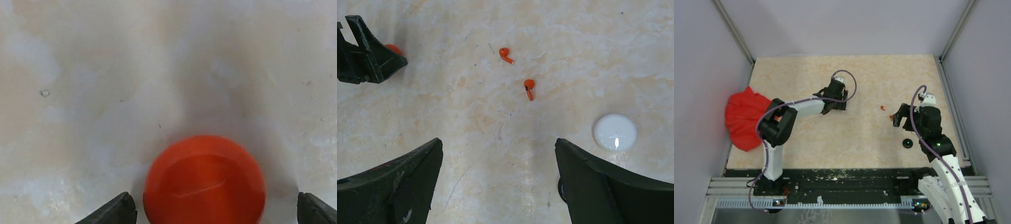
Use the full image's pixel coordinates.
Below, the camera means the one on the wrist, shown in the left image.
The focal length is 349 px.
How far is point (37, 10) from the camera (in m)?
0.143
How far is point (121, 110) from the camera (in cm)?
14.9
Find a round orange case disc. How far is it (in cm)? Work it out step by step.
Position in the image: (205, 194)
Edges: (143, 195), (265, 195)
Span in pixels = 265 − 143 = 122 px
Physical span ≈ 5.0 cm
Depth = focal length × physical span / span in pixels = 349 × 5.0 / 122 = 14.3 cm
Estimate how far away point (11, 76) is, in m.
0.147
